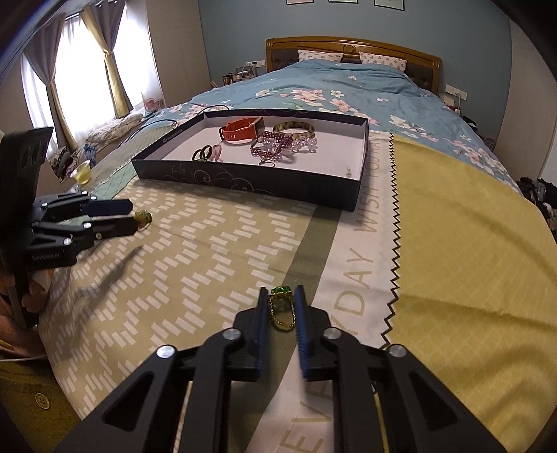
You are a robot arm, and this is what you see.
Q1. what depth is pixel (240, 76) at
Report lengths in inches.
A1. I'd estimate 76.2 in.

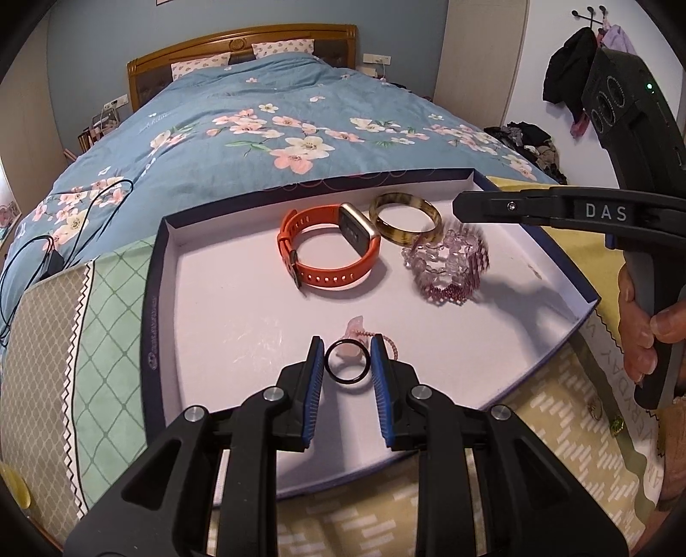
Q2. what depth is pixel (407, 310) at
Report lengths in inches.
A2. I'd estimate 6.3 in.

